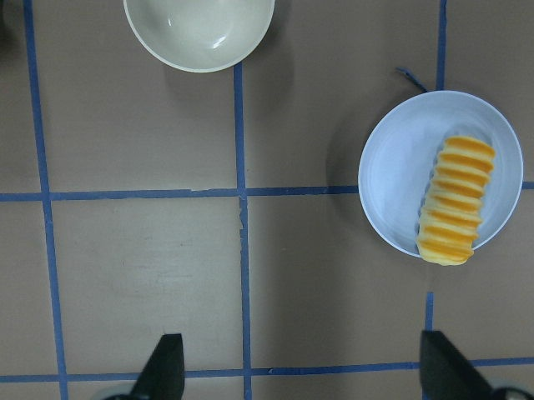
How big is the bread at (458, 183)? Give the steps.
Physical size ≈ 14.8 cm
Edges: (438, 263), (471, 138)
Size in pixels = √((471 - 438)² + (263 - 138)²) = 129 px
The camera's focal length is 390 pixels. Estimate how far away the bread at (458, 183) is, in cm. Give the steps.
Depth = focal length · physical size / size in pixels = 390 · 14.8 / 129 = 44.7 cm
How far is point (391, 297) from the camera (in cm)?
50.4
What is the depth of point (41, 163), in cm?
46.6
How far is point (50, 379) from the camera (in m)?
0.504
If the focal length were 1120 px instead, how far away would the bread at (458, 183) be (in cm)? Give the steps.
Depth = focal length · physical size / size in pixels = 1120 · 14.8 / 129 = 128.5 cm
